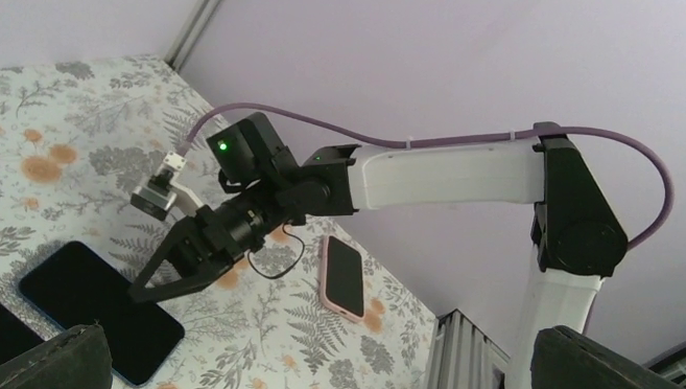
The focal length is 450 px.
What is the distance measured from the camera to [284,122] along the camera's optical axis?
0.851 meters

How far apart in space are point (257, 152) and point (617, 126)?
0.561 m

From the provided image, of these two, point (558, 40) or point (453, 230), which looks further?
point (453, 230)

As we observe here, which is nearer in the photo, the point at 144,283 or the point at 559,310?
the point at 144,283

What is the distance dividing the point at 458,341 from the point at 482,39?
1.671ft

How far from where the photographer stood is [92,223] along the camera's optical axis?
478 millimetres

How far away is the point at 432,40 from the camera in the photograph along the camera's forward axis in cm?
73.4

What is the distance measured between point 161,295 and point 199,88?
1.862 feet

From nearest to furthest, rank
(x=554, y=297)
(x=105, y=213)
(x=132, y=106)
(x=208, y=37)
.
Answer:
(x=554, y=297) → (x=105, y=213) → (x=132, y=106) → (x=208, y=37)

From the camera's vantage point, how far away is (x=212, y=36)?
32.62 inches

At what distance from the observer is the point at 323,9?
0.761m

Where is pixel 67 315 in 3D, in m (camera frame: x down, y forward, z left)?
(0.108, 0.387, 0.246)

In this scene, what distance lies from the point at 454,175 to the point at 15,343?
398mm

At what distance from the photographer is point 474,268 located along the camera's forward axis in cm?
84.8

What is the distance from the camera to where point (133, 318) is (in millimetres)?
427

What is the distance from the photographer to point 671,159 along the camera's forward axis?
2.303 ft

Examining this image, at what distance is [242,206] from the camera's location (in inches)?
18.38

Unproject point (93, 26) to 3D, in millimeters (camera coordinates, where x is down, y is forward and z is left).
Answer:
(-242, 621, 360)

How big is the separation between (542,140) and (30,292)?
476 millimetres

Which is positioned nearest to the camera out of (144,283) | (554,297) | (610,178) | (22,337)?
(22,337)

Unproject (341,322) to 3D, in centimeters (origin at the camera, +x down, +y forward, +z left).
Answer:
(18.1, 64.5, 0.3)

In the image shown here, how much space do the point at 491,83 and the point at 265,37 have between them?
396mm

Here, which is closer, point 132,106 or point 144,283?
point 144,283
